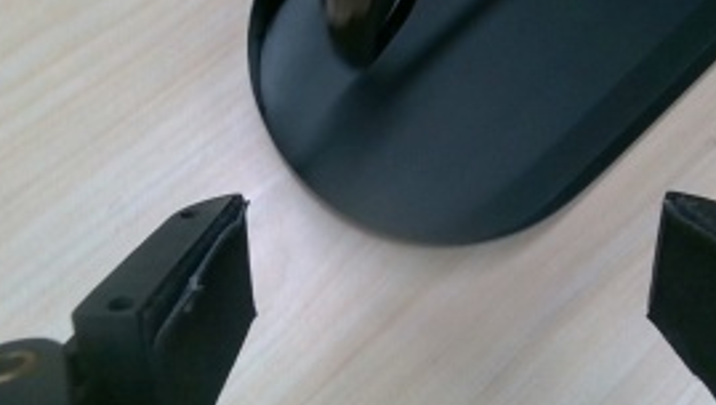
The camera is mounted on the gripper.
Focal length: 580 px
how far away is the spot at pixel (573, 150) from the camera in this shot
In inches, please. 9.8 inches
How far into the scene is the spot at pixel (483, 270), counting from the camera (inches)? 9.4 inches
What's the straight distance from the spot at pixel (110, 163) over to the spot at pixel (331, 91) (inches)? 3.7 inches
